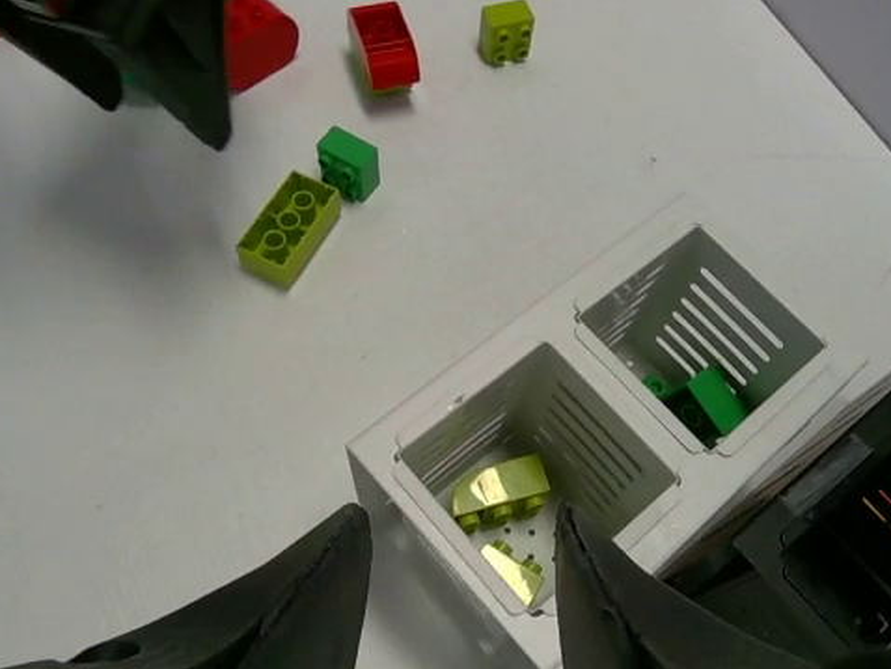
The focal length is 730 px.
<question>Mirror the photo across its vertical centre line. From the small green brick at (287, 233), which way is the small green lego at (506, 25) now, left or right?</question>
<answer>left</answer>
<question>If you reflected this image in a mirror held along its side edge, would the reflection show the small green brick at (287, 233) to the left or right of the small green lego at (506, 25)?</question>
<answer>right</answer>
